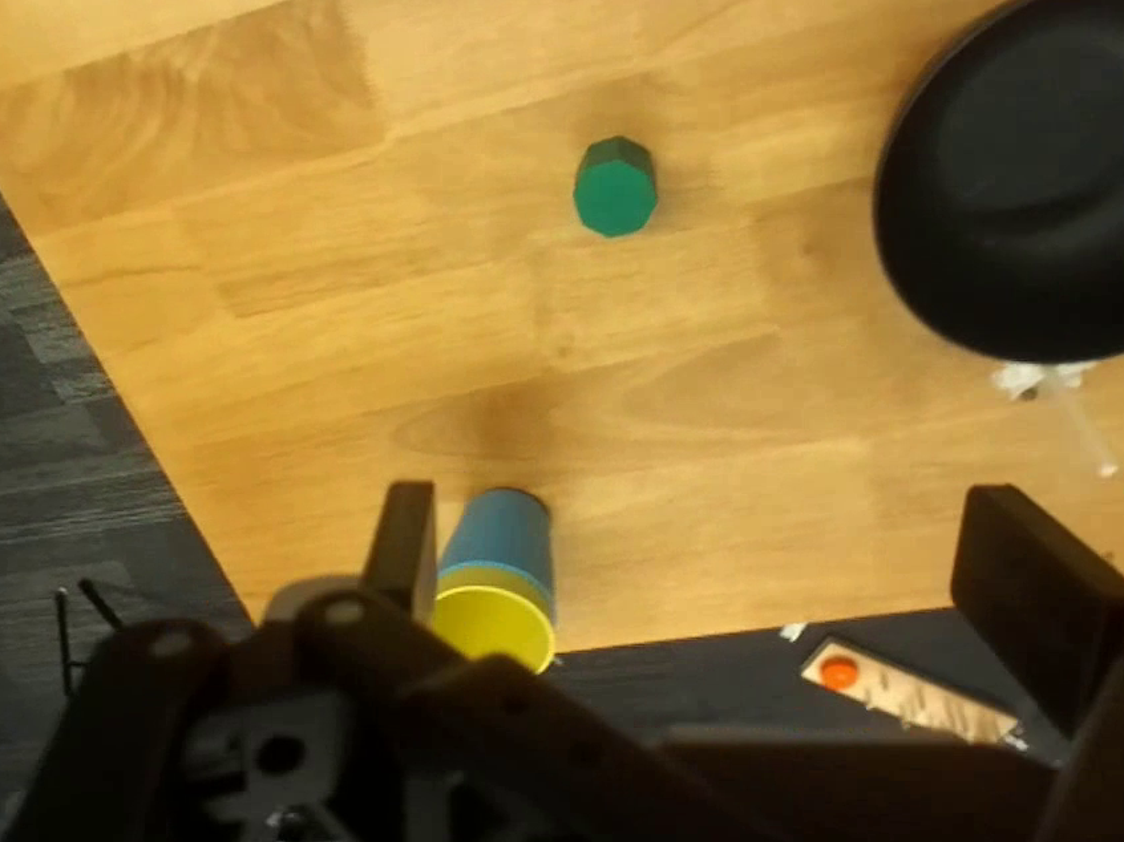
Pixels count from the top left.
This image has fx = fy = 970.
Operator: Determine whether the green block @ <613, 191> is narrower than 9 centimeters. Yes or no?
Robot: Yes
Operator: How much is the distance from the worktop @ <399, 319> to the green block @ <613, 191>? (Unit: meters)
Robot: 0.161
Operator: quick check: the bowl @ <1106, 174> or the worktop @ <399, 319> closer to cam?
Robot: bowl
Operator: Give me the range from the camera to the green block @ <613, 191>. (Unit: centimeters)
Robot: 45.9
